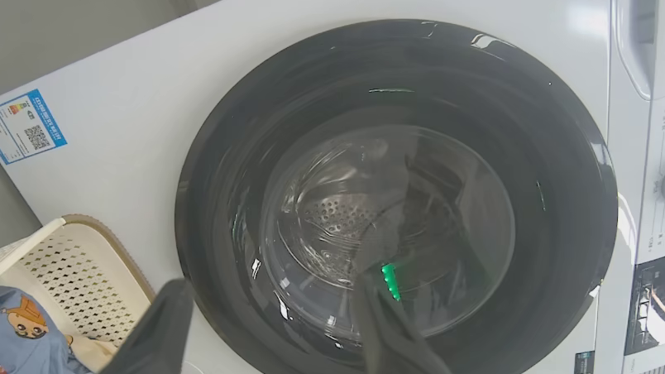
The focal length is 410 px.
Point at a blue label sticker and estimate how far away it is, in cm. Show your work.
Pixel: (21, 128)
Edge pixels: (8, 101), (33, 155)
Span in pixels = √((33 - 8)² + (155 - 101)²) = 60 px
True span ≈ 6.4 cm
Depth = focal length · true span / span in pixels = 410 · 6.4 / 60 = 43.7 cm
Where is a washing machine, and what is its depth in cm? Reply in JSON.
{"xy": [367, 110], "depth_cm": 39.2}
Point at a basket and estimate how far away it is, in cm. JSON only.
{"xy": [69, 265], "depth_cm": 51.2}
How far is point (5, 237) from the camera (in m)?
0.505
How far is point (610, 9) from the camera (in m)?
0.325
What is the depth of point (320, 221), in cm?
52.6
